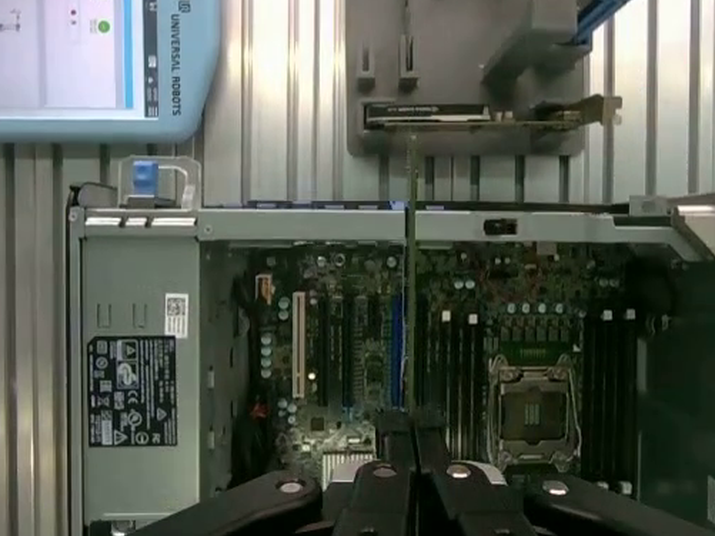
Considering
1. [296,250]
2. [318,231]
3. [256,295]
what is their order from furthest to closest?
[296,250] → [256,295] → [318,231]

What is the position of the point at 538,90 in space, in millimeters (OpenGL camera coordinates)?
(157, 154, -475)

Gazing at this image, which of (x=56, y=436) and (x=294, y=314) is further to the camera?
(x=56, y=436)

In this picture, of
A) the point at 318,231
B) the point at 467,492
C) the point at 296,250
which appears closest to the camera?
the point at 467,492

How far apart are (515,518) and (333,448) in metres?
0.41

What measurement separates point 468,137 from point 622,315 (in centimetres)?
19.9

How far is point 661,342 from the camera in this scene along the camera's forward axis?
440 millimetres

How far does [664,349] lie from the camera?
0.43m

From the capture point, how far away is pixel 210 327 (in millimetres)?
353

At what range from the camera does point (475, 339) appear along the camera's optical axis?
471 millimetres

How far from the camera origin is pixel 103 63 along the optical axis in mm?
454

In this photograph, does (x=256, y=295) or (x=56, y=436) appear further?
(x=56, y=436)

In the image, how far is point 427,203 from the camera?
48.3 centimetres

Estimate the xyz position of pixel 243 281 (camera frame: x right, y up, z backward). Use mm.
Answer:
(-83, -10, -419)

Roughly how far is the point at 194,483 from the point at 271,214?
0.16 meters

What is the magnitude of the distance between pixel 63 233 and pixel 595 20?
0.46 metres

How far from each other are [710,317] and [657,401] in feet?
0.35

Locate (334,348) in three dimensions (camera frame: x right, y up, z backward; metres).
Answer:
(-0.018, -0.067, -0.473)

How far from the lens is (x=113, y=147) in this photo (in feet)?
1.59

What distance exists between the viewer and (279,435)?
0.48 m

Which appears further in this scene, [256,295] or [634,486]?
[634,486]

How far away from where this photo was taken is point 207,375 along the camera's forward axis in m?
0.35

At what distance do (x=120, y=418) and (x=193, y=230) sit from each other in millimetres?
116
